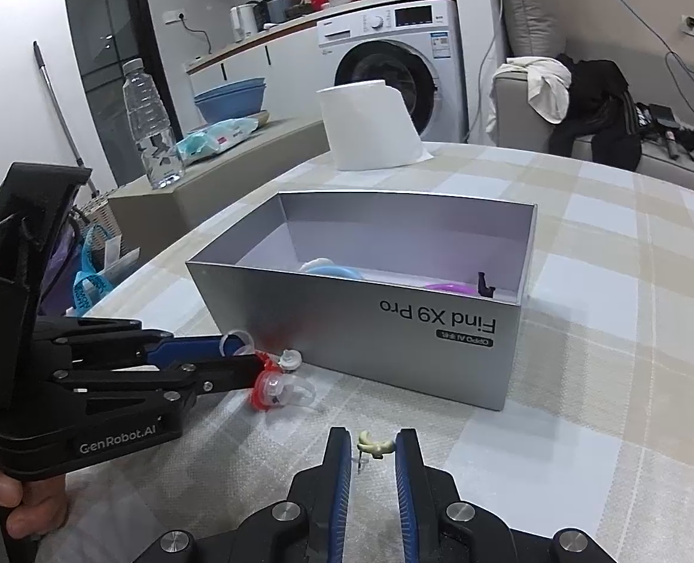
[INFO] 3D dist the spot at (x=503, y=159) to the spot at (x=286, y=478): 47.1 centimeters
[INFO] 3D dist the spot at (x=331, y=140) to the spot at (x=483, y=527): 50.1 centimeters
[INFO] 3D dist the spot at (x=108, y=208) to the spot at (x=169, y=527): 108.5 centimeters
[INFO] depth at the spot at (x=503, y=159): 45.8 centimeters
